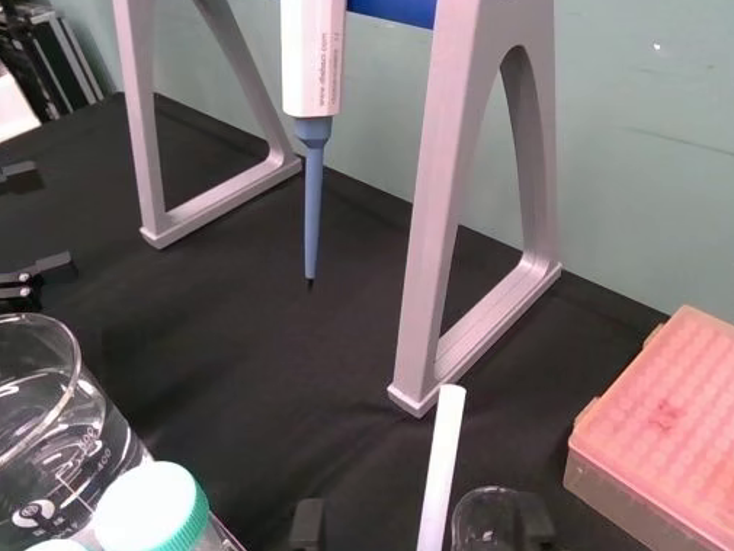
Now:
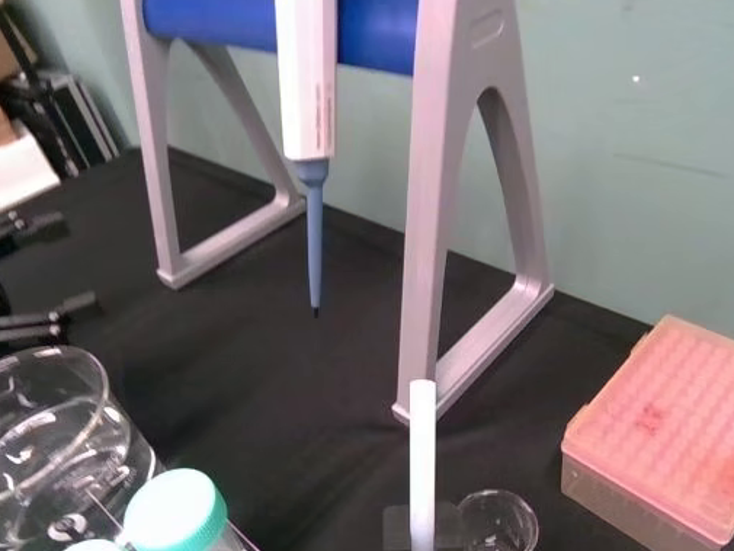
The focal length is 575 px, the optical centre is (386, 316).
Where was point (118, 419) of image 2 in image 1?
[92, 392]
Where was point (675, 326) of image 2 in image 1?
[692, 317]
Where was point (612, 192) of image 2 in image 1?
[621, 167]
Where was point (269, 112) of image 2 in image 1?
[266, 62]
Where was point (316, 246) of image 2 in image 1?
[313, 213]
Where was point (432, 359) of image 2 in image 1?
[433, 341]
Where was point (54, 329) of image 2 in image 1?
[24, 290]
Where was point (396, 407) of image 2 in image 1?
[391, 389]
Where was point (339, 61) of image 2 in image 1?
[348, 8]
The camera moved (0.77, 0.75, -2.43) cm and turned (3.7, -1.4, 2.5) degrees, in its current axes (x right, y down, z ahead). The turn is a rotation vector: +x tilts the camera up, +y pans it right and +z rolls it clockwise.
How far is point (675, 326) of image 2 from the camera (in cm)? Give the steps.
In image 1: (692, 317)
Lens distortion: small
Without the rotation = (692, 317) rotated by (-3.7, 1.4, -2.5) degrees = (711, 341)
Parallax in x = 711 - 675 = 36 px
Pixels from centre = 711 - 386 = 325 px
Depth = (focal length · move right - pixels from centre · move ahead) / parallax = (575 · 0.77 - 325 · (-2.43)) / 36 = (442.75 - (-789.75)) / 36 = 1232.5 / 36 = 34.2 cm
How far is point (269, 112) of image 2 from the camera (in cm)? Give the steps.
In image 1: (266, 62)
Lens distortion: small
Without the rotation = (266, 62) rotated by (-3.7, 1.4, -2.5) degrees = (274, 111)
Parallax in x = 274 - 269 = 5 px, too small to triangulate
Depth by eye ≈ 102.7 cm
